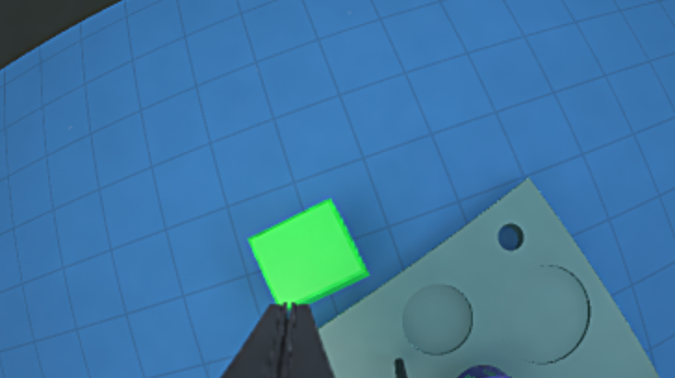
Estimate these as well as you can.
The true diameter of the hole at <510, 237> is 1.4 cm.
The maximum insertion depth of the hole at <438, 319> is 0.5 cm.
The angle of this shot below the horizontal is 76°.
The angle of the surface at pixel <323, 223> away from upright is 90°.
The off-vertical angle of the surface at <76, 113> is 90°.
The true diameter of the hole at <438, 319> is 3.6 cm.
